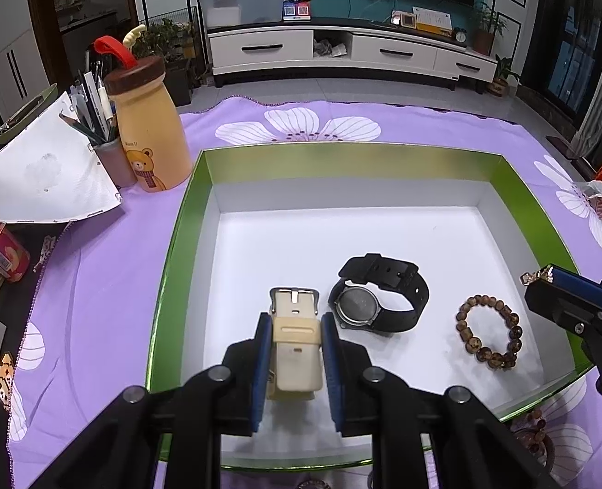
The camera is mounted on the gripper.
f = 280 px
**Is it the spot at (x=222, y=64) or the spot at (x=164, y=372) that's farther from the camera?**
the spot at (x=222, y=64)

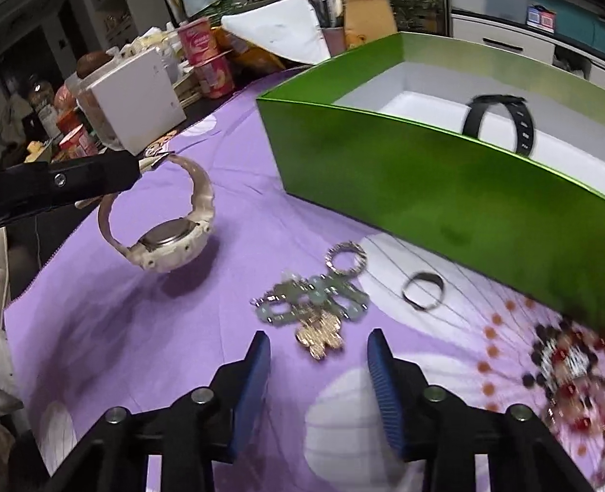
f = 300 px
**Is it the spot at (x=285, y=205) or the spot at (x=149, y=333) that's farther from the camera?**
the spot at (x=285, y=205)

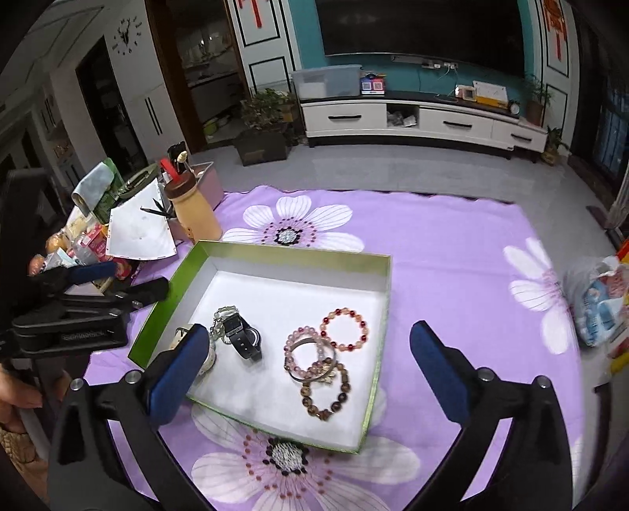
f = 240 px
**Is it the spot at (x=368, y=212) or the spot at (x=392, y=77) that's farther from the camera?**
the spot at (x=392, y=77)

